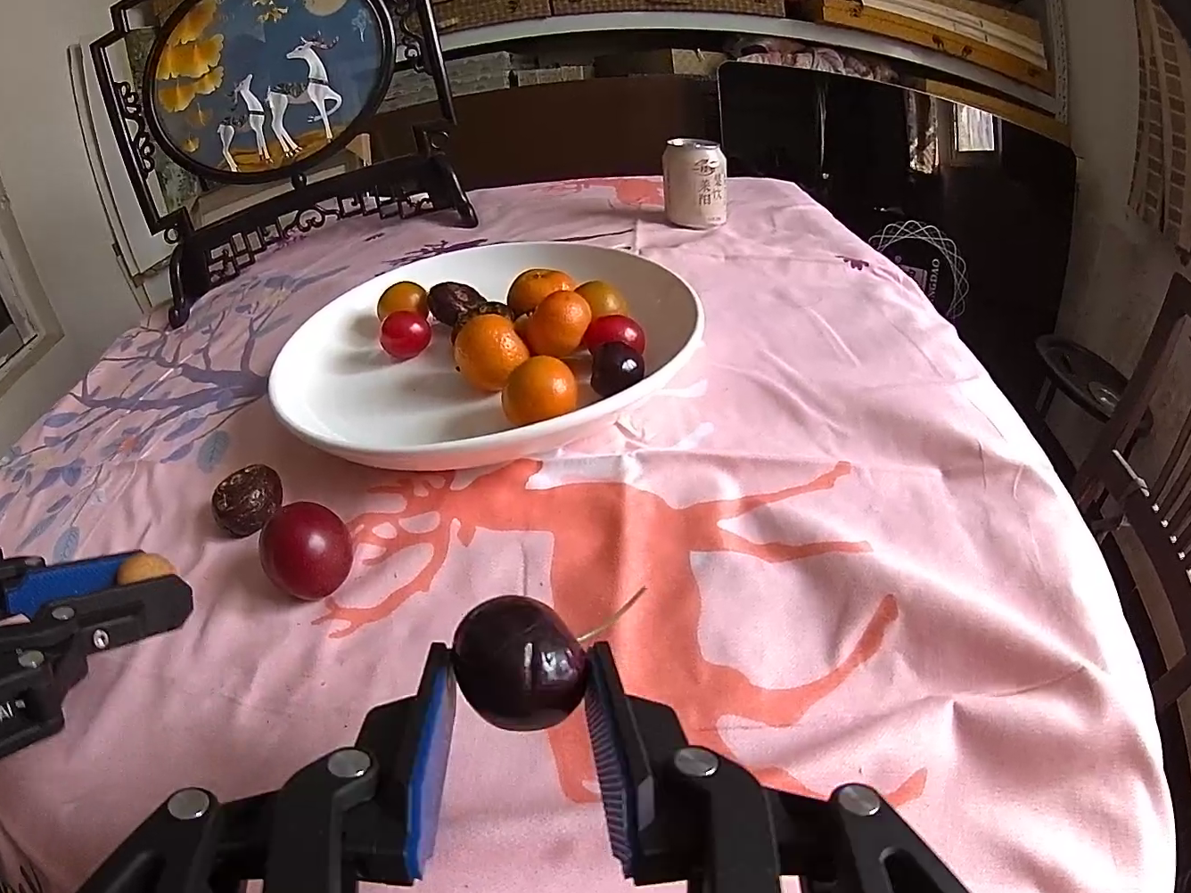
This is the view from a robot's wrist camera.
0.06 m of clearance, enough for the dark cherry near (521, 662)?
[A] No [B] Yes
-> [B] Yes
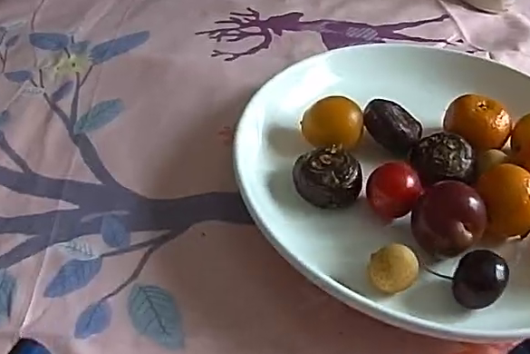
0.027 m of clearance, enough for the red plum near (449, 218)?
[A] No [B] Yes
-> [A] No
